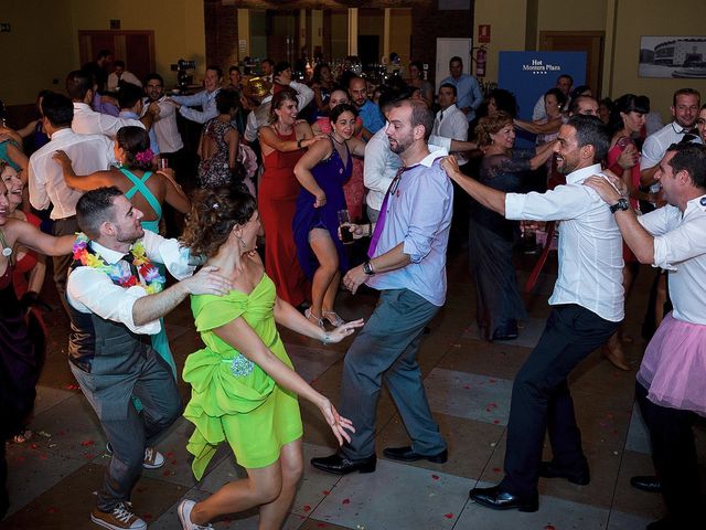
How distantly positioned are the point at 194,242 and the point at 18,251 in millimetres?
1731

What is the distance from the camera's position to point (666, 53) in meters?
13.4

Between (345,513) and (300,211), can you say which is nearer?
(345,513)

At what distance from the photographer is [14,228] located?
3934 millimetres

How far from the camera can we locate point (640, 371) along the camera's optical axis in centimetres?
373

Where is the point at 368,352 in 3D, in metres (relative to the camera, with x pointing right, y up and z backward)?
(0.07, -0.40, -3.98)

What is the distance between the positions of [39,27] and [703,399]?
53.8 feet

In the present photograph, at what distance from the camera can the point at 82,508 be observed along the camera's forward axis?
392 centimetres

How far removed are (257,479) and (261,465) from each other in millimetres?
64

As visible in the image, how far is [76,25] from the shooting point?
17.9 meters

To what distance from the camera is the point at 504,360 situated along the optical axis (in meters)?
5.70

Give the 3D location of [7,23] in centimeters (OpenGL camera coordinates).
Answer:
(-641, 447, -1603)

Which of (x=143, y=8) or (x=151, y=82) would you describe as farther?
(x=143, y=8)

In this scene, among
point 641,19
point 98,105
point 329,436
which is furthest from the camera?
point 641,19

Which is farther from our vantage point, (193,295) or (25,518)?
(25,518)

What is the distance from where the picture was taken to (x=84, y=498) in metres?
4.00

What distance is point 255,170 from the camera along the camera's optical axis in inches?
334

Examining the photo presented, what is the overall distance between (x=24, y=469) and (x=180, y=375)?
132 centimetres

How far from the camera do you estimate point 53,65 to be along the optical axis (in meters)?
17.4

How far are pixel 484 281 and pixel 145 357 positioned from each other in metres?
2.97

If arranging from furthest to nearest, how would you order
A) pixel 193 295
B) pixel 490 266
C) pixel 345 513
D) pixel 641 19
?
pixel 641 19 → pixel 490 266 → pixel 345 513 → pixel 193 295

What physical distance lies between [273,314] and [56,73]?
1584 cm

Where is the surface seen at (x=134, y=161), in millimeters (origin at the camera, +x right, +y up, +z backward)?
(-1206, 568, -4762)
